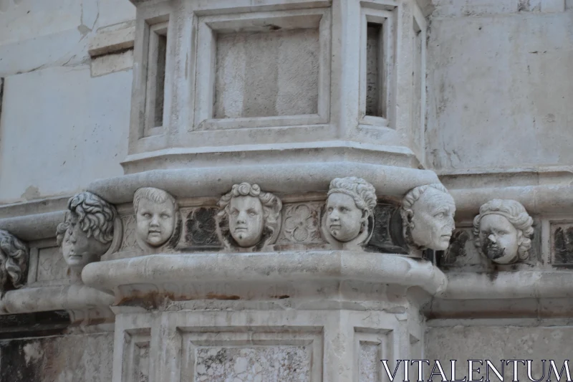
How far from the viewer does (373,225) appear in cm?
633

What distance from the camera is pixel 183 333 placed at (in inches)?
253

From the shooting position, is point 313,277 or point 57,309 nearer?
point 313,277

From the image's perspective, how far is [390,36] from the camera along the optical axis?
21.9 ft

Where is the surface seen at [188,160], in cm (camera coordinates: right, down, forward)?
(-29, -9, 654)

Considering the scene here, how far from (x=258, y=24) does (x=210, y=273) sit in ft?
2.83

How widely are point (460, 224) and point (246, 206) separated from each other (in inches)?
32.7

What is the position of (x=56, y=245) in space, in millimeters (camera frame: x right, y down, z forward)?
(-799, 190, 7712)

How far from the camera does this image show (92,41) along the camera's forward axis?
8082 mm

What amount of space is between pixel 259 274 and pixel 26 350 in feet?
5.91

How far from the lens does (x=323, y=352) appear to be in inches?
243

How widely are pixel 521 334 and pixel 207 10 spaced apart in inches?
53.7

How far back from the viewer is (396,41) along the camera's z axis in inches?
261

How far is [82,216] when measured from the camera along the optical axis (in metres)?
6.77

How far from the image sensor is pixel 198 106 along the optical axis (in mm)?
6652

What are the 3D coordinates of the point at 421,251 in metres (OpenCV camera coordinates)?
(0.40, 0.18, 6.48)

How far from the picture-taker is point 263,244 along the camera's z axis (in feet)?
20.9

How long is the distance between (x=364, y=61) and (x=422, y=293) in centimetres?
71

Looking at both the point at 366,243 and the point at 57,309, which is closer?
the point at 366,243

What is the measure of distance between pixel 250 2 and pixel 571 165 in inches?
43.1
